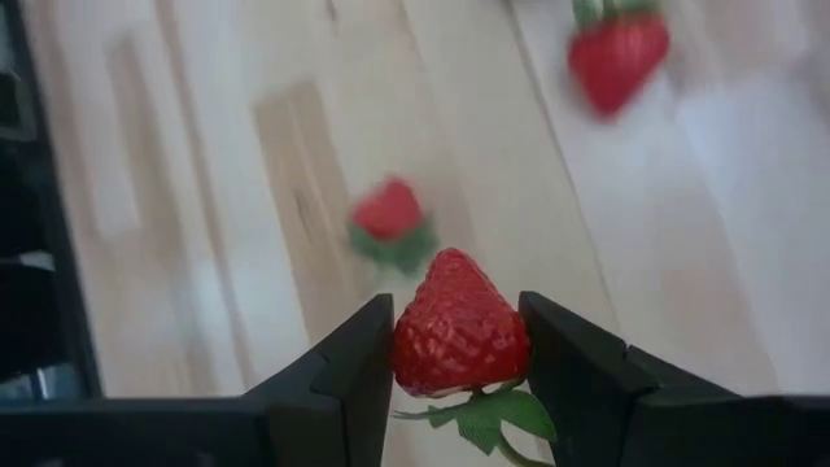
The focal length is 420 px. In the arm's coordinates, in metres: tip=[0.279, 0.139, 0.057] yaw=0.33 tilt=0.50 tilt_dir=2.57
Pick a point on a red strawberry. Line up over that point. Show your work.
Red strawberry: at (458, 337)
Spot straight below the gripper: (457, 307)
Offset right in the picture: about 0.005 m
Offset up in the picture: about -0.004 m
Picture right, in the arm's axes = (cos(yaw), sin(yaw)) = (cos(0.33), sin(0.33)) = (0.946, 0.324)
Picture up, in the arm's axes = (-sin(yaw), cos(yaw)) = (-0.324, 0.946)
Move = offset right * picture right + offset up * picture up = 0.005 * (0.946, 0.324) + (-0.004) * (-0.324, 0.946) = (0.006, -0.002) m
New position = tip + move = (0.279, 0.139) + (0.006, -0.002) = (0.285, 0.137) m
Distance to move = sqrt(0.006^2 + (-0.002)^2) = 0.006 m
Lined up to begin with (within 0.02 m)? 0.006 < 0.02, so yes
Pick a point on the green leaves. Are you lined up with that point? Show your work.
Green leaves: at (494, 414)
Spot straight below the gripper: (457, 307)
Offset right in the picture: about 0.012 m
Offset up in the picture: about -0.022 m
Picture right, in the arm's axes = (cos(yaw), sin(yaw)) = (cos(0.33), sin(0.33)) = (0.946, 0.324)
Picture up, in the arm's axes = (-sin(yaw), cos(yaw)) = (-0.324, 0.946)
Move = offset right * picture right + offset up * picture up = 0.012 * (0.946, 0.324) + (-0.022) * (-0.324, 0.946) = (0.018, -0.017) m
New position = tip + move = (0.279, 0.139) + (0.018, -0.017) = (0.297, 0.122) m
Distance to move = sqrt(0.018^2 + (-0.017)^2) = 0.025 m
Lined up (within 0.02 m)? 0.025 >= 0.02, so no
